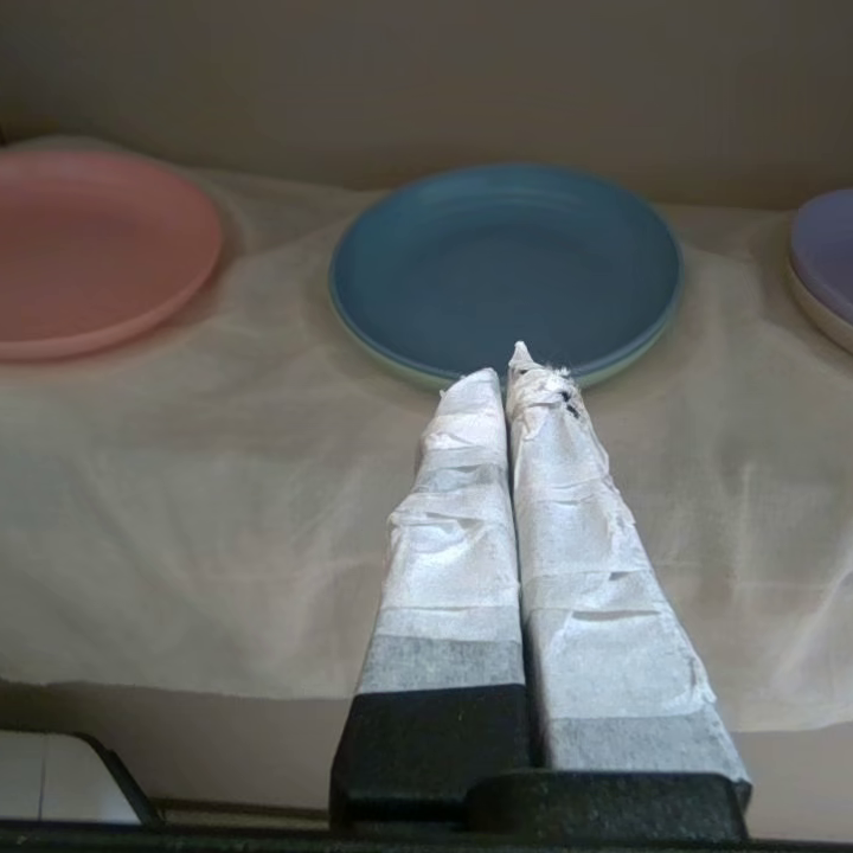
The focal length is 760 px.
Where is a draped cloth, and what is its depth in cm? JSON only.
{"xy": [154, 523], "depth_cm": 35.7}
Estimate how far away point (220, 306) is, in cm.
40.8
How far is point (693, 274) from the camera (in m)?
0.42
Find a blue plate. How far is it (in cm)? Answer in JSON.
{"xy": [504, 265], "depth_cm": 43.2}
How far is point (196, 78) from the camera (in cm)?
54.1
